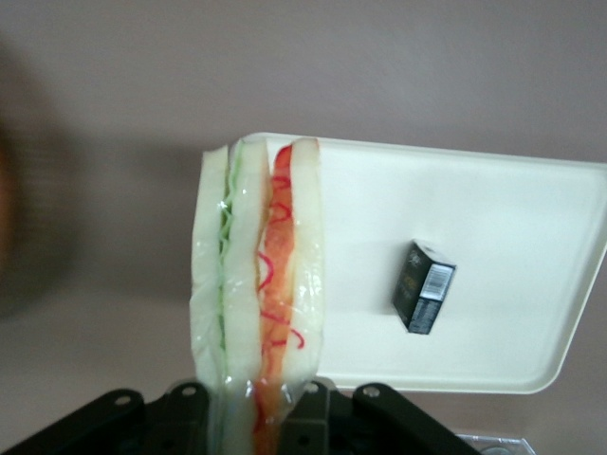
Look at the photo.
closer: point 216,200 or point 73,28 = Point 216,200.
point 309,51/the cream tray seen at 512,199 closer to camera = Point 309,51.
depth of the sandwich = 12.9 centimetres.
